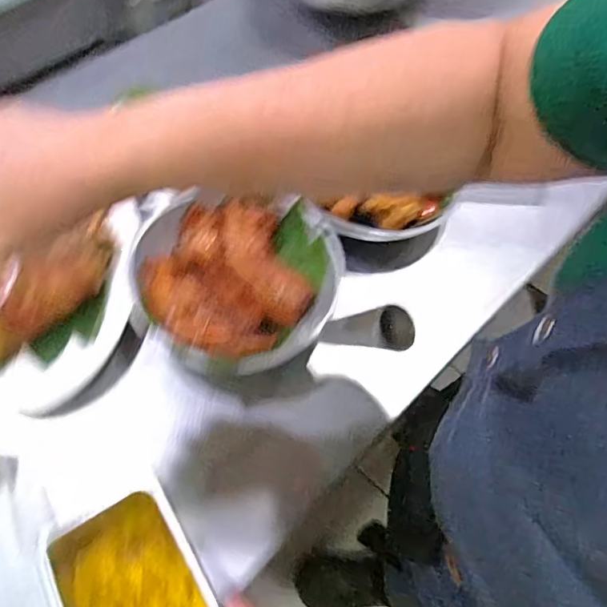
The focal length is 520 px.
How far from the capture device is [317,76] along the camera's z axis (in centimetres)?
26.3

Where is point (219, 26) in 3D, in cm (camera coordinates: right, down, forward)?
(-13.9, -44.9, 82.6)

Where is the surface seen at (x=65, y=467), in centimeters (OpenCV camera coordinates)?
(-20.7, 14.3, 42.8)

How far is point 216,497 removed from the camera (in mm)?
439

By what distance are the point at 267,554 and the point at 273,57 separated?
0.766 meters

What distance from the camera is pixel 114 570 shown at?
0.292 meters

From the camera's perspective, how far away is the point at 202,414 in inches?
18.27

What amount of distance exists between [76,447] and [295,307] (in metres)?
0.239

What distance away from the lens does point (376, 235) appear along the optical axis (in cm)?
53.6

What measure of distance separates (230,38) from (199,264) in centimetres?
51.8

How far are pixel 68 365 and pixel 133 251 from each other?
0.124m

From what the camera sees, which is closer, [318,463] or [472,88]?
[472,88]

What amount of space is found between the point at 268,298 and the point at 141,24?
2.062 feet

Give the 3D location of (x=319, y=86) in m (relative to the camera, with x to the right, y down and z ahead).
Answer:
(0.007, -0.109, 0.262)

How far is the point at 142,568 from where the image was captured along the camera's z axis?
293mm

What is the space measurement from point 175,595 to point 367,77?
30.0 cm

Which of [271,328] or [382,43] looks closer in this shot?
[382,43]

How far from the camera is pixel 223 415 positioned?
0.469m

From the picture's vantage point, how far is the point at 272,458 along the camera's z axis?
0.465m

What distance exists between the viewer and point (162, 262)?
49.3 cm

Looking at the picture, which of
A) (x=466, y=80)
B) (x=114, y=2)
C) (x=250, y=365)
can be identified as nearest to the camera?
(x=466, y=80)

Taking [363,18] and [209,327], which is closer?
[209,327]

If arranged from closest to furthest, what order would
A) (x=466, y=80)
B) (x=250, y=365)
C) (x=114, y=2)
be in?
1. (x=466, y=80)
2. (x=250, y=365)
3. (x=114, y=2)
